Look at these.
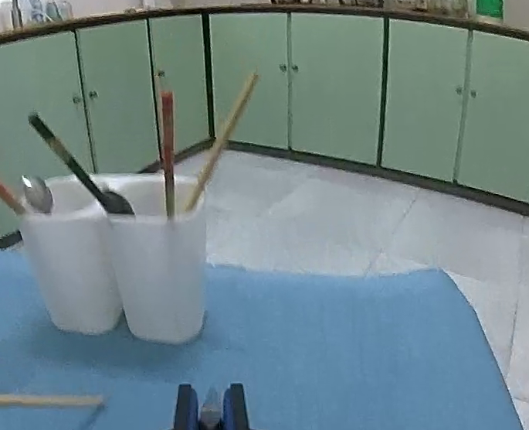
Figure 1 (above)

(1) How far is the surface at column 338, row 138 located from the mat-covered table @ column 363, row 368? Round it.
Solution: Close to 2.0 m.
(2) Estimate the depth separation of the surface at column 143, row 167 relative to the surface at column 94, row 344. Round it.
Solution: It's 1.8 m deeper.
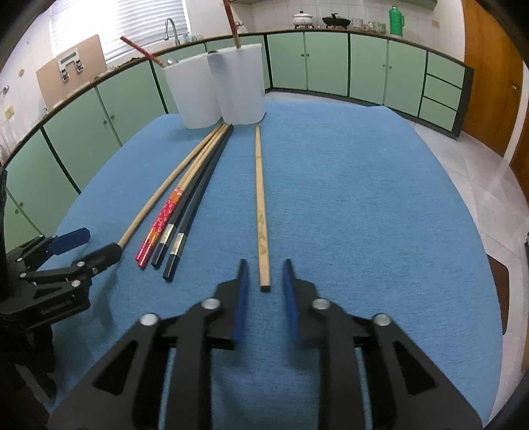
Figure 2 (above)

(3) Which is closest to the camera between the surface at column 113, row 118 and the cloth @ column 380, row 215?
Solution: The cloth @ column 380, row 215 sits closer.
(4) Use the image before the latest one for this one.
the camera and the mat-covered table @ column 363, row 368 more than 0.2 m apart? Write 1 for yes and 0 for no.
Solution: 1
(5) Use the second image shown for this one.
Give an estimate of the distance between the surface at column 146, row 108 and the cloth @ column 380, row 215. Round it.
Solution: Best guess: 1.6 m.
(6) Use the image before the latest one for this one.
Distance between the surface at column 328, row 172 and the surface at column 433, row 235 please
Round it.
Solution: ~0.7 m
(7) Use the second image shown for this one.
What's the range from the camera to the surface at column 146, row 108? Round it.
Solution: Around 1.1 m.
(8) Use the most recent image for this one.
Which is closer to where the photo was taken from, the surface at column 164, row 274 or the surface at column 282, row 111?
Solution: Should be the surface at column 164, row 274.
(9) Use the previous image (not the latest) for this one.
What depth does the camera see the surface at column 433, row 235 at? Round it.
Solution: Depth: 1.7 m.
